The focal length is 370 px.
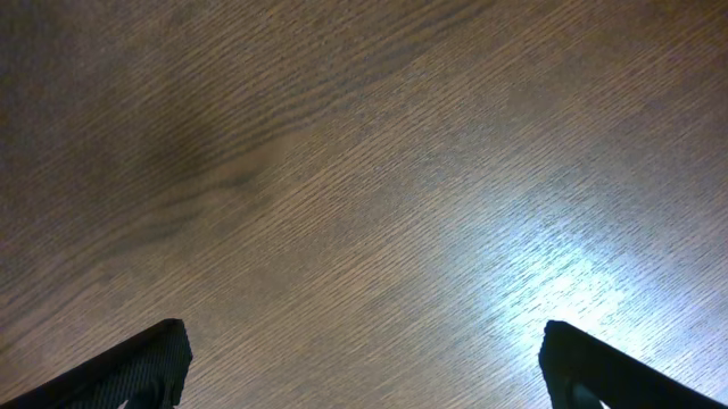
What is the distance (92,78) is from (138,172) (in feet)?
0.178

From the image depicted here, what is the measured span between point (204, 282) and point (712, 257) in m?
0.305

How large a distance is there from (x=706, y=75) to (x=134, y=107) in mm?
327

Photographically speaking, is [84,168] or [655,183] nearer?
[84,168]

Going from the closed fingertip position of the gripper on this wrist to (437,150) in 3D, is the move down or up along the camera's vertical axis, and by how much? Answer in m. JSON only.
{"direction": "up", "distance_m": 0.065}

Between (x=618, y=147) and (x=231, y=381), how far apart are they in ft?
0.869

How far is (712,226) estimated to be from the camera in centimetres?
22.3

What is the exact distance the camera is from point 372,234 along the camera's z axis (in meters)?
0.211

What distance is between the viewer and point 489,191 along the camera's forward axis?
213mm

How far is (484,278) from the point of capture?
0.217m

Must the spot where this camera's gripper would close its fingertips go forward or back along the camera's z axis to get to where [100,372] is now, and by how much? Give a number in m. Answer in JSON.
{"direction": "back", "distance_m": 0.029}

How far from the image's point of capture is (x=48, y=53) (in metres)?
0.193

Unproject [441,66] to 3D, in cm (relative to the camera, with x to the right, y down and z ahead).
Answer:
(4.5, -7.7, 20.6)

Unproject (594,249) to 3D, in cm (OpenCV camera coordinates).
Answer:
(14.0, 2.8, 22.0)

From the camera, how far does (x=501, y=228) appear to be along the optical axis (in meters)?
0.215

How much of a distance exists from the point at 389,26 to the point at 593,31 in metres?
0.118

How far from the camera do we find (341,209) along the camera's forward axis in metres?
0.209

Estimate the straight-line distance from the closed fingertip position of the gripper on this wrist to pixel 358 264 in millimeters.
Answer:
117

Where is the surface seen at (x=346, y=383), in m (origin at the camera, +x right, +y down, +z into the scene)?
(-0.008, 0.107, 0.217)

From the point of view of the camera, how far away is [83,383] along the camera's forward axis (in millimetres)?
62

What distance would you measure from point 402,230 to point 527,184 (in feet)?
0.255

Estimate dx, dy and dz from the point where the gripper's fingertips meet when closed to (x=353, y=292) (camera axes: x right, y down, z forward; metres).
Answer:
(-0.004, 0.017, 0.118)

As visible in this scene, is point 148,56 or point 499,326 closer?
point 148,56

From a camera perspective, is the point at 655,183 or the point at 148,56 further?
the point at 655,183

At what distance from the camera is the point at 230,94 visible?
200 mm
